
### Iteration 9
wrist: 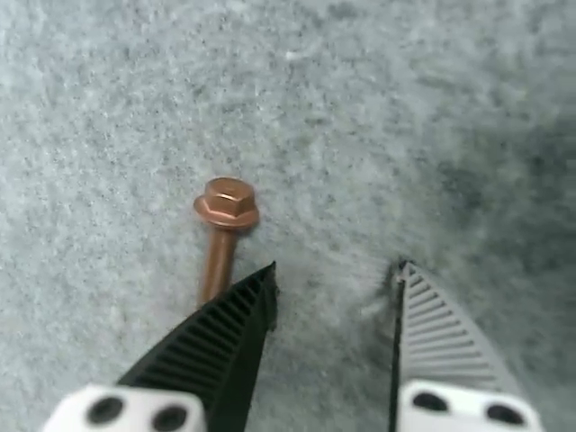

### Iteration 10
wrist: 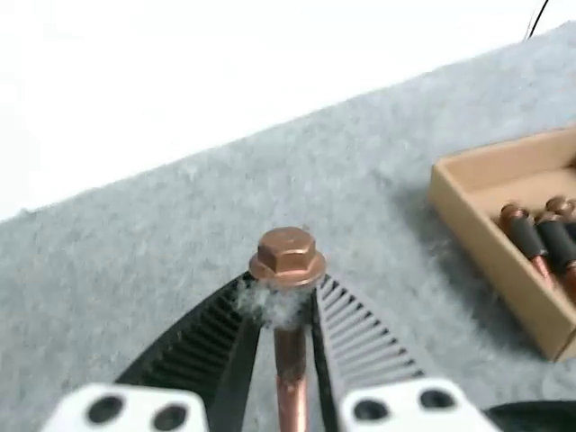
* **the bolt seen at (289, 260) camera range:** 114 mm
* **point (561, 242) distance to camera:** 290 mm
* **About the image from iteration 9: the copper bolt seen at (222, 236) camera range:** 112 mm
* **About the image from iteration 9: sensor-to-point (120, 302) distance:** 132 mm
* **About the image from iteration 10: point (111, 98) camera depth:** 369 mm
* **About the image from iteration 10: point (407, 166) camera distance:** 406 mm
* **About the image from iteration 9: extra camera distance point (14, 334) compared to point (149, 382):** 66 mm
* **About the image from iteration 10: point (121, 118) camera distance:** 384 mm
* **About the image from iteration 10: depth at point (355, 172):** 407 mm
